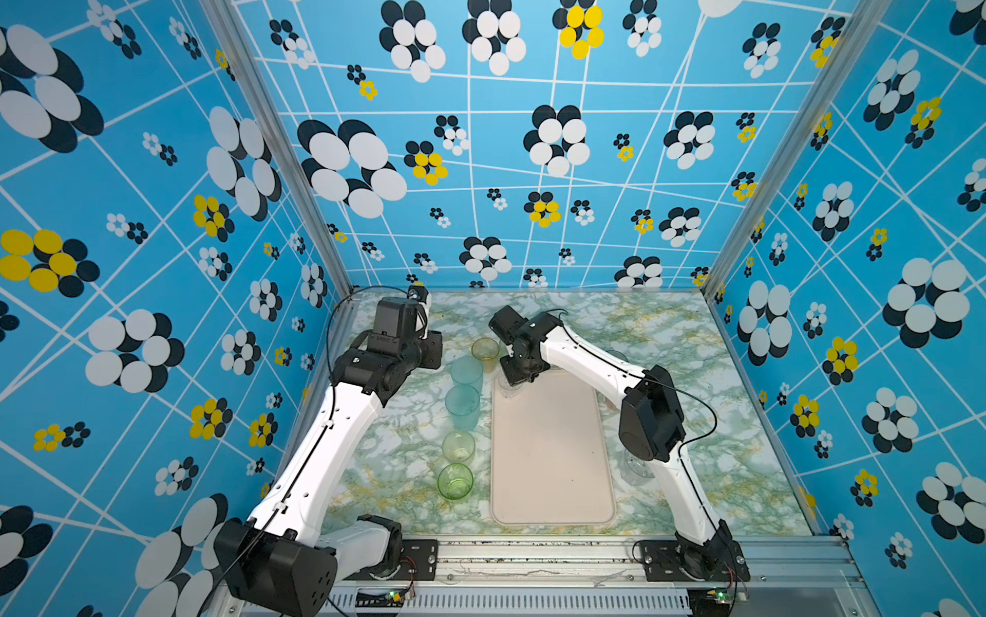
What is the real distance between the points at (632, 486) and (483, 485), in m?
0.333
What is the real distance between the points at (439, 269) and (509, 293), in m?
0.235
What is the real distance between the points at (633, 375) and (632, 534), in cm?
41.8
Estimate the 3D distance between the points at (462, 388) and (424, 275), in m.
0.489
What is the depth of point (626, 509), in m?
0.817
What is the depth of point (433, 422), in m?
0.946
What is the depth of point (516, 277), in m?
1.244
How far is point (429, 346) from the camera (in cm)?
68.4
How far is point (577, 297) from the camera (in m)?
1.217
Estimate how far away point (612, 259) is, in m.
1.186
